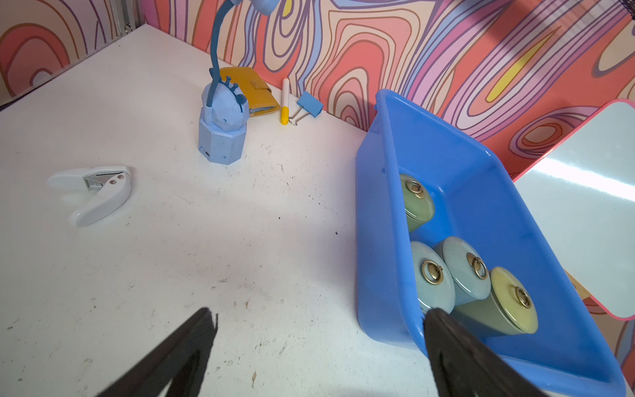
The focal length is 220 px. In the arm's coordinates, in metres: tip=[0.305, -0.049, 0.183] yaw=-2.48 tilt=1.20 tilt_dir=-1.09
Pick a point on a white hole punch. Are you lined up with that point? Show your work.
White hole punch: pixel (108, 197)
Spot straight below the gripper: (244, 360)
Gap right in the image ≈ -0.161 m
Gap up in the image ≈ 0.118 m
Image right, in the arm's axes = (cos(yaw), sin(yaw)) = (cos(-2.48), sin(-2.48)) = (-0.789, -0.614)
Image up, in the arm's axes = (-sin(yaw), cos(yaw)) = (0.614, -0.789)
Move = gap right * image right + gap up * image up = -0.161 * (-0.789, -0.614) + 0.118 * (0.614, -0.789) = (0.199, 0.006) m
Goal = tip + move = (0.305, -0.049) + (0.199, 0.006) = (0.504, -0.043) m
Distance to move = sqrt(0.199^2 + 0.006^2) = 0.199 m
Lined up (within 0.02 m)? 0.199 >= 0.02, so no
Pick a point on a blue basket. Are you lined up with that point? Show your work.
Blue basket: pixel (388, 171)
Spot straight below the gripper: (244, 360)
Gap right in the image ≈ 0.114 m
Gap up in the image ≈ 0.172 m
Image right, in the arm's axes = (cos(yaw), sin(yaw)) = (cos(-2.48), sin(-2.48)) = (-0.789, -0.614)
Image up, in the arm's axes = (-sin(yaw), cos(yaw)) = (0.614, -0.789)
Move = gap right * image right + gap up * image up = 0.114 * (-0.789, -0.614) + 0.172 * (0.614, -0.789) = (0.016, -0.206) m
Goal = tip + move = (0.305, -0.049) + (0.016, -0.206) = (0.321, -0.255) m
Distance to move = sqrt(0.016^2 + (-0.206)^2) = 0.207 m
Lined up (within 0.02 m)? 0.207 >= 0.02, so no
